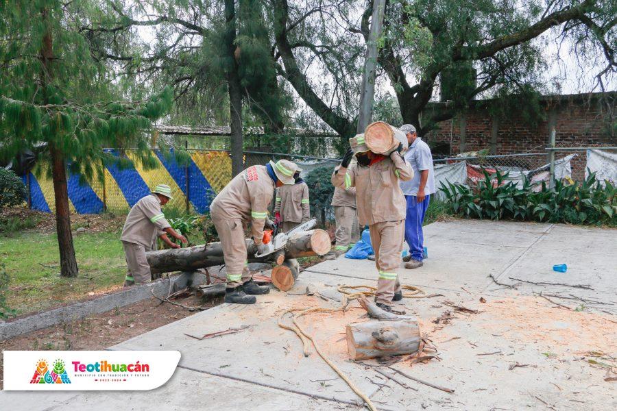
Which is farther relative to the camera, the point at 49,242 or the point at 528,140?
the point at 528,140

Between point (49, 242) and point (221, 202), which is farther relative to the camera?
point (49, 242)

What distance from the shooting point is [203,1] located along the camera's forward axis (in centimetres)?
1077

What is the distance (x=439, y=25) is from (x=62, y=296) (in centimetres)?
958

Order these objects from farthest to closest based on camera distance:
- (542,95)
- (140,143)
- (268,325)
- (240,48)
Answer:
(542,95)
(240,48)
(140,143)
(268,325)

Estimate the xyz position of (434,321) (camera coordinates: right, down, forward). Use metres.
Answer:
(1.13, 1.04, 4.71)

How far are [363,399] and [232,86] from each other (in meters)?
8.76

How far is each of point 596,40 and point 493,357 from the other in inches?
437

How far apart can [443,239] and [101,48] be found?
26.2ft

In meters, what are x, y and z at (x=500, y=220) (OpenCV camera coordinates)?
(3.97, 0.32, 10.88)

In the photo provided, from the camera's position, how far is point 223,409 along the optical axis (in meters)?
3.17

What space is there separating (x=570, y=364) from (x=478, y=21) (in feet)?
33.5

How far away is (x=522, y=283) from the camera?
6.05 meters

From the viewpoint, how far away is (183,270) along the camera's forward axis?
653cm

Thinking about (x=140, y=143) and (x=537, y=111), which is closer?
(x=140, y=143)

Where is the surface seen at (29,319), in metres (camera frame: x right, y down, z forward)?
(-2.49, 1.02, 4.68)

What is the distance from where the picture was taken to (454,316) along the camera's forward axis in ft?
16.0

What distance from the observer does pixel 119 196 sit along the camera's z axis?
15.7 metres

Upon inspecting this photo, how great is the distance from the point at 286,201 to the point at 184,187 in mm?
6578

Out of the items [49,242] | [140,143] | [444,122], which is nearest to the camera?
[140,143]

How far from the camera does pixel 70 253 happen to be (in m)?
8.46

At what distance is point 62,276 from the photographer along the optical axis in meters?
8.51

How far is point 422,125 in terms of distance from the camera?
17.3 metres
